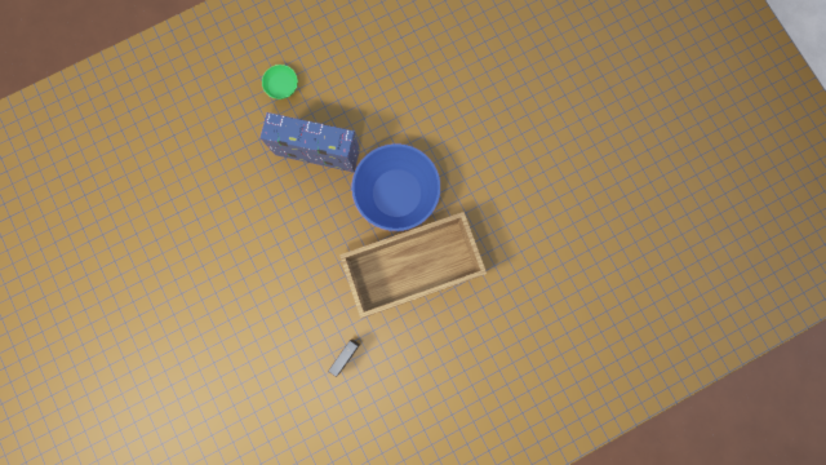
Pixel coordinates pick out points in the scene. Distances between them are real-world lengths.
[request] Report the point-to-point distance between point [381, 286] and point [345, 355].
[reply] 5.0 inches
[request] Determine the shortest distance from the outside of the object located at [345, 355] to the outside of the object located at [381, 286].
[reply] 1.6 inches
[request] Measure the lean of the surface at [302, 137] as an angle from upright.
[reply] 90 deg
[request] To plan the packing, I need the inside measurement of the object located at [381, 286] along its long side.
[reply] 7.6 inches
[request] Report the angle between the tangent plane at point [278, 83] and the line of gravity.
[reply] 90 deg
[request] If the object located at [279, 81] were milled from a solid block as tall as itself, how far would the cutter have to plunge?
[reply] 0.6 inches
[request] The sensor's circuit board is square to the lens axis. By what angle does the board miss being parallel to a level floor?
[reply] 8 deg
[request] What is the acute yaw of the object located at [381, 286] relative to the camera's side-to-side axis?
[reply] 19 deg
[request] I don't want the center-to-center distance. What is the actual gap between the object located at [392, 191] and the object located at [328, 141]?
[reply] 0.4 inches
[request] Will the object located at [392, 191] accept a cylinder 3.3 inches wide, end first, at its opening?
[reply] yes
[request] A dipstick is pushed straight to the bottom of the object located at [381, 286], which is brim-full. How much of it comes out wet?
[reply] 2.4 inches
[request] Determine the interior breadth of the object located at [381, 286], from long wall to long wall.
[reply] 3.5 inches
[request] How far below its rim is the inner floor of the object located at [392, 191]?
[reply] 1.8 inches
